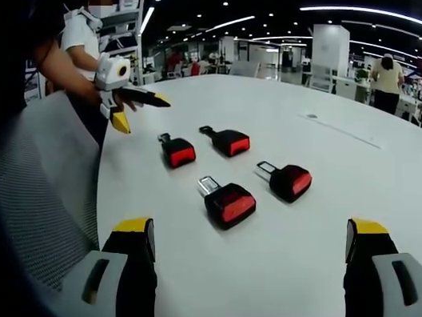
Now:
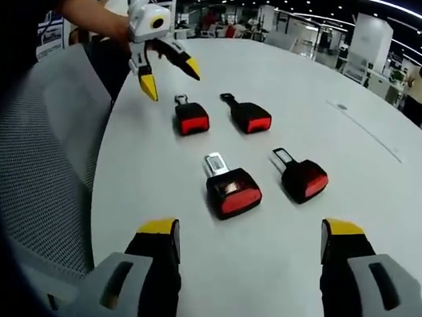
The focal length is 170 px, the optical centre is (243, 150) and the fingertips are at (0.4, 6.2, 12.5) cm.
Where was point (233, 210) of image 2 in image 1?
[233, 217]
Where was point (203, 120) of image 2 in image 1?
[189, 151]
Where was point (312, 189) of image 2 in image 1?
[299, 186]
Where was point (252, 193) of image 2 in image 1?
[247, 200]
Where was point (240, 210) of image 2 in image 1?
[239, 217]
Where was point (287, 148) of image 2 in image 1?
[268, 160]
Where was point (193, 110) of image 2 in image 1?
[179, 145]
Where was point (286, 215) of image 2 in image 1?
[281, 215]
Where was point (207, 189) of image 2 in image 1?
[206, 206]
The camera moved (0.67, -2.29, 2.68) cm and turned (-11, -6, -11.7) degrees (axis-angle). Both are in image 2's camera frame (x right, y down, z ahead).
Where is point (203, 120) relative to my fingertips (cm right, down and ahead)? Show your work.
Match in image 1: (189, 151)
Lens distortion: too large to triangulate
Depth by eye ≈ 26.1 cm
Right of the camera ≈ -6.4 cm
Down from the camera ≈ -4.7 cm
Offset = (right, down, depth) - fingertips = (-6.4, -4.7, 26.1) - (0.4, 6.2, 12.5) = (-6.8, -10.9, 13.6) cm
Is that point where the fingertips would close? no
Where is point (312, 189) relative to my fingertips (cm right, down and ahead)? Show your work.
Match in image 1: (299, 186)
Lens distortion: small
Corrected for the turn = (299, 186) rotated by (11, 6, 11.7) degrees = (312, 166)
Disparity in y = 166 - 189 = -23 px
Pixels from centre = 166 - 150 = 16 px
Depth = (focal length × move down - pixels from centre × move ahead) / disparity = (170 × (-2.29) - 16 × 2.68) / (-23) = (-389.3 - 42.88) / (-23) = -432.18 / (-23) = 18.8 cm
Right of the camera ≈ 8.3 cm
Down from the camera ≈ 4.7 cm
Offset = (right, down, depth) - fingertips = (8.3, 4.7, 18.8) - (0.4, 6.2, 12.5) = (7.9, -1.5, 6.3) cm
Is that point where the fingertips would close? no
